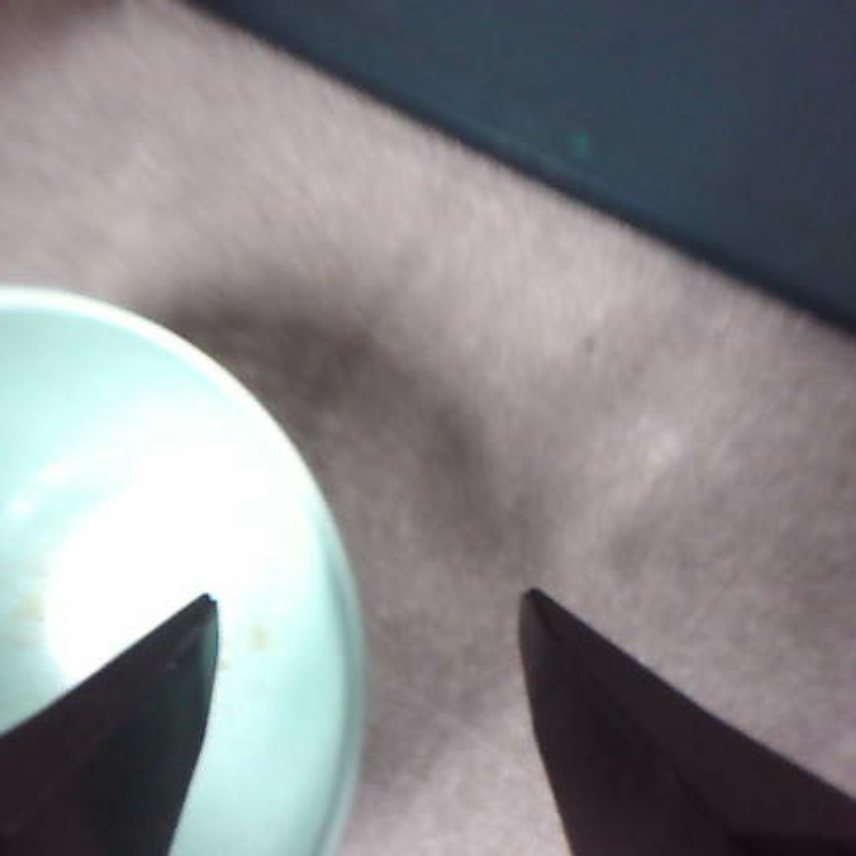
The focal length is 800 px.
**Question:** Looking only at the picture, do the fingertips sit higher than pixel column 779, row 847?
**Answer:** Yes.

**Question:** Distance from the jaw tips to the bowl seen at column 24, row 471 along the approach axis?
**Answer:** About 0.05 m.

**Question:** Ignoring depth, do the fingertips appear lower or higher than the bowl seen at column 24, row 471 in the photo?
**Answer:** Lower.

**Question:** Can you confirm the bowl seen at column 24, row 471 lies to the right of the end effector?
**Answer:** No.

